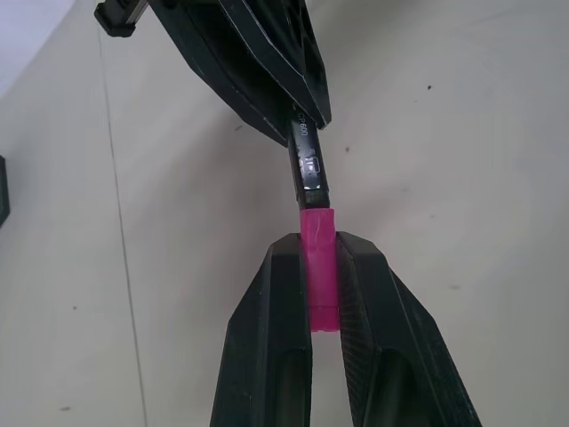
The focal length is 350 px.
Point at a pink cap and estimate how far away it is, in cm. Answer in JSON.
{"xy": [316, 221], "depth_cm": 9.3}
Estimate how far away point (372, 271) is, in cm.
7.3
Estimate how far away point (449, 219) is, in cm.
13.7
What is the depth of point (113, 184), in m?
0.295
